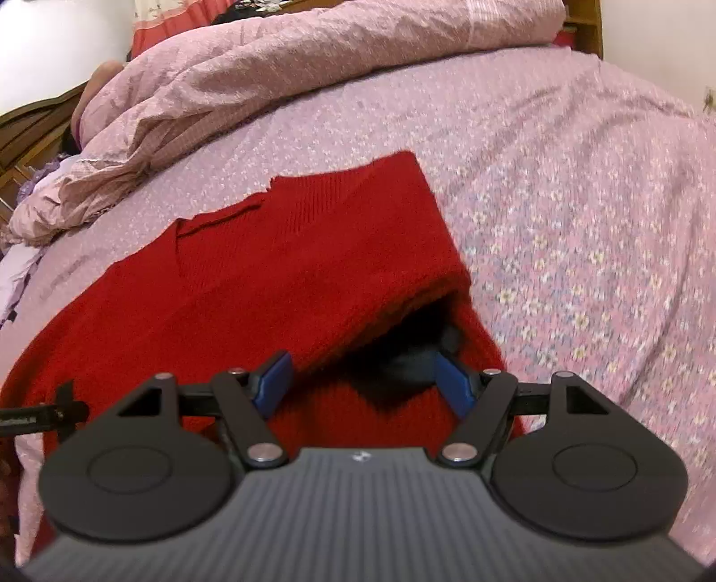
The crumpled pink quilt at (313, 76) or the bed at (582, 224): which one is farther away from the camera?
The crumpled pink quilt.
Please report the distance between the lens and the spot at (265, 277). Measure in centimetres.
23.1 centimetres.
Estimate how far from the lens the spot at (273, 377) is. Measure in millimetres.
108 millimetres.
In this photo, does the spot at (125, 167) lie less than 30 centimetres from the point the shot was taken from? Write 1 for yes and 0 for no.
0
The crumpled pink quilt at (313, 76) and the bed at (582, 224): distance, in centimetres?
58.1 centimetres.
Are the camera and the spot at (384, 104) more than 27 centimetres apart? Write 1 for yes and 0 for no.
1
